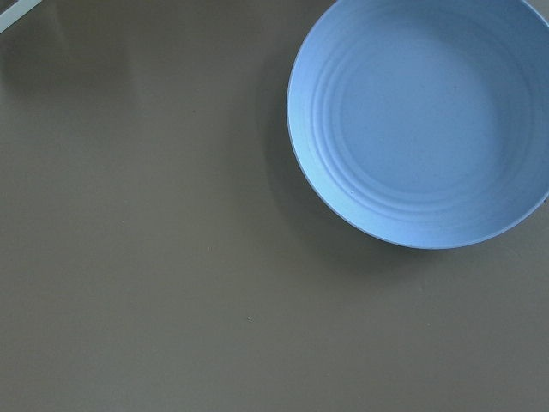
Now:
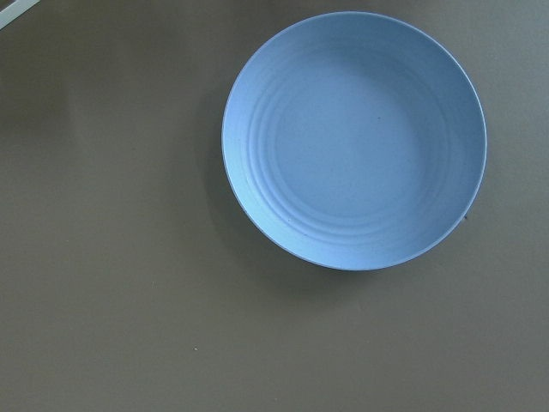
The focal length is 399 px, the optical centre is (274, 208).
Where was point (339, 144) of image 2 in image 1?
[409, 114]
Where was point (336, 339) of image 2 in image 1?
[395, 319]
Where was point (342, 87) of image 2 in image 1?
[416, 52]
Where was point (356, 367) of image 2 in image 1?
[414, 350]
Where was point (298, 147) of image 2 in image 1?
[365, 115]
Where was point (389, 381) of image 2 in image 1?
[448, 367]
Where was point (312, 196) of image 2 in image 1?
[377, 168]
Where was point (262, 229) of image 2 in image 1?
[324, 200]
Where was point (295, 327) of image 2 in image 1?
[352, 304]
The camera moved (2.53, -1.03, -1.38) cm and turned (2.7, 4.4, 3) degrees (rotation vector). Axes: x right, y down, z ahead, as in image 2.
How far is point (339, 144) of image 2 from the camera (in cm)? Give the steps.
Same point in image 1: (409, 114)
Lens distortion: small
Corrected for the turn = (409, 114) rotated by (-2.7, -4.4, -3) degrees = (370, 130)
Shift in x = 370 − 339 = 31 px
Pixels from centre = 370 − 274 = 96 px
Depth = (focal length × move right − pixels from centre × move ahead) / shift = (399 × 2.53 − 96 × (-1.38)) / 31 = (1009.47 − (-132.48)) / 31 = 1141.95 / 31 = 36.8 cm
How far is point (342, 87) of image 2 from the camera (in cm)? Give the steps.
Same point in image 1: (416, 52)
Lens distortion: small
Corrected for the turn = (416, 52) rotated by (-2.7, -4.4, -3) degrees = (373, 70)
Shift in x = 373 − 342 = 31 px
Pixels from centre = 373 − 274 = 99 px
Depth = (focal length × move right − pixels from centre × move ahead) / shift = (399 × 2.53 − 99 × (-1.38)) / 31 = (1009.47 − (-136.62)) / 31 = 1146.09 / 31 = 37.0 cm
